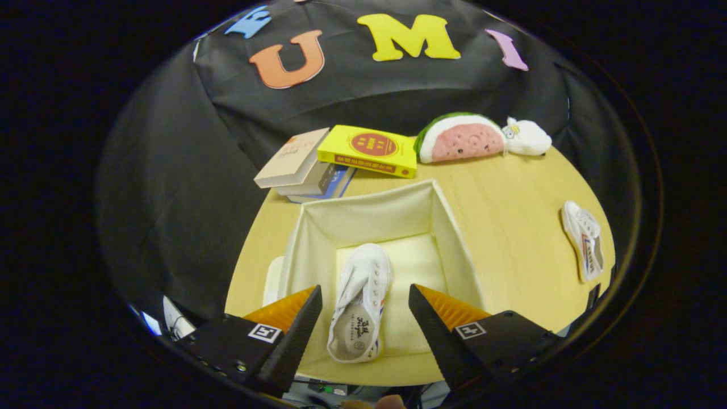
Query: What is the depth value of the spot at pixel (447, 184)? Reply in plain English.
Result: 44 cm from the camera.
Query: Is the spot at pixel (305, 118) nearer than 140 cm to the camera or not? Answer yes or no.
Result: yes
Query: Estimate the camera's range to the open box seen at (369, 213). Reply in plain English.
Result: 28 cm from the camera.
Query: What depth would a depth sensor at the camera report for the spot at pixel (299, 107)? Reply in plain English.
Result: 61 cm or so.
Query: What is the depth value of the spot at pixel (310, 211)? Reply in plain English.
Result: Roughly 26 cm from the viewpoint.
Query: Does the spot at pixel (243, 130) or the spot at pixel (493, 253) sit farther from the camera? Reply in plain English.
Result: Probably the spot at pixel (243, 130).
